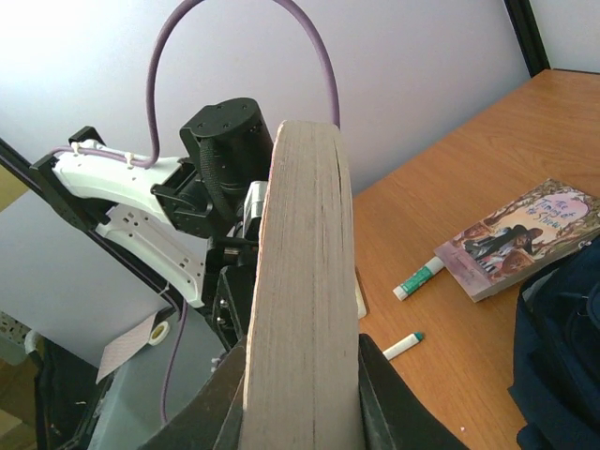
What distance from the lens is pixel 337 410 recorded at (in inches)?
2.43

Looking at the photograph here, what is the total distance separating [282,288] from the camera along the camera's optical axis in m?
0.07

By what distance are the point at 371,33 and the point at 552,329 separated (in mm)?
646

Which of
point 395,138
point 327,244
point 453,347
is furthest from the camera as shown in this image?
point 395,138

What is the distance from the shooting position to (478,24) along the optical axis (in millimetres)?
765

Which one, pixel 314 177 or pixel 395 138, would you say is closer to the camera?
pixel 314 177

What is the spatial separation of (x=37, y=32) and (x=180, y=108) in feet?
0.88

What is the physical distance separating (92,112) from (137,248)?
14.33 inches

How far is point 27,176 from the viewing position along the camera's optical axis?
761mm

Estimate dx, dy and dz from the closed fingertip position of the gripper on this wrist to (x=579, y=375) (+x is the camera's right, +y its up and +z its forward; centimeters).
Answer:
(22.4, -8.8, 19.8)

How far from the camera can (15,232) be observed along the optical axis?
2.696 ft

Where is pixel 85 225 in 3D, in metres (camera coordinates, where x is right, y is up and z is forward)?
(-0.298, -0.002, 0.506)

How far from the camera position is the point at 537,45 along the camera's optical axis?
77.2 cm

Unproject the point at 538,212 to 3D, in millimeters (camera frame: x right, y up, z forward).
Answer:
(327, 16, 500)

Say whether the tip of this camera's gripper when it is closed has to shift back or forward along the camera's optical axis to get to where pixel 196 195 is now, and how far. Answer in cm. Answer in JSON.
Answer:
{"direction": "forward", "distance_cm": 26.4}

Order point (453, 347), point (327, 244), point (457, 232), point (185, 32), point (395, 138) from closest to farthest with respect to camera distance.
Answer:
1. point (327, 244)
2. point (453, 347)
3. point (457, 232)
4. point (185, 32)
5. point (395, 138)

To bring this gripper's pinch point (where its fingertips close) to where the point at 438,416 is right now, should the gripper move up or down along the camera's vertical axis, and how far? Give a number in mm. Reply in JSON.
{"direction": "down", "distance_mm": 174}

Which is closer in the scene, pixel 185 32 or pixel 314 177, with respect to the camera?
pixel 314 177

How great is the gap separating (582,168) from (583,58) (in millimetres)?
315

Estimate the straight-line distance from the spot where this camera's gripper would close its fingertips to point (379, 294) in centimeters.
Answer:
50.3

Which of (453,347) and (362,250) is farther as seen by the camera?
(362,250)

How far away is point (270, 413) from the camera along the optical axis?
60 mm

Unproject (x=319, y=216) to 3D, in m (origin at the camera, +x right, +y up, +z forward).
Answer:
(0.004, 0.002, 0.085)

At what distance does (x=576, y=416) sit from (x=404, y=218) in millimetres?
436

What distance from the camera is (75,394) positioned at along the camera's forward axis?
0.94 meters

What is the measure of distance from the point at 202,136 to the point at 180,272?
1.092 ft

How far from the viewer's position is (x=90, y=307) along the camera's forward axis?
94.0cm
